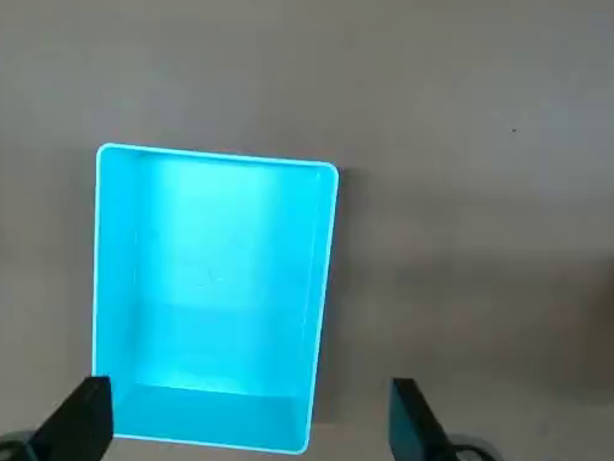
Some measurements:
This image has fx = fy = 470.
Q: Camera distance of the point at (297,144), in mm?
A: Looking through the camera, the point at (297,144) is about 563 mm away.
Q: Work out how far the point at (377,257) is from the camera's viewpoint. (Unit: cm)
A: Looking through the camera, the point at (377,257) is about 59.1 cm away.
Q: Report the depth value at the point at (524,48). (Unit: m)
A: In this image, the depth of the point at (524,48) is roughly 0.555 m.
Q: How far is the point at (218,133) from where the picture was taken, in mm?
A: The camera is separated from the point at (218,133) by 557 mm.
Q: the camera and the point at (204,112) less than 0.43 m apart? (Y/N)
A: N.
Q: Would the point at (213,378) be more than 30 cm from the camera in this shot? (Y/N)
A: Y.
